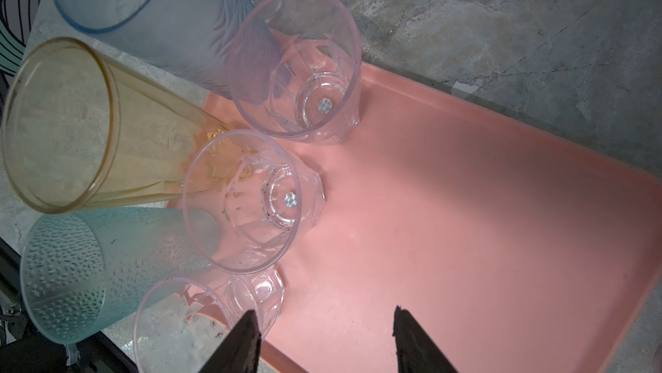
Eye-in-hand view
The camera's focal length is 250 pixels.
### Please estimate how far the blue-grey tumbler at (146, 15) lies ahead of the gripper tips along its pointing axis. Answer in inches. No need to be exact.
3 in

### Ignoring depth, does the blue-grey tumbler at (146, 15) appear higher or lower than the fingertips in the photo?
higher

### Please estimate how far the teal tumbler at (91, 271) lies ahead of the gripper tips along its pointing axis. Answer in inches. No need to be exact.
2 in

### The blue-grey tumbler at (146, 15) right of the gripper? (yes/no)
no

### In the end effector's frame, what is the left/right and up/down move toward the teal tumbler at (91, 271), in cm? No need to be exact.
14 cm left; 2 cm down

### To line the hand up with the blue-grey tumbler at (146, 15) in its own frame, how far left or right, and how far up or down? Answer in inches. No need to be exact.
3 in left; 4 in up

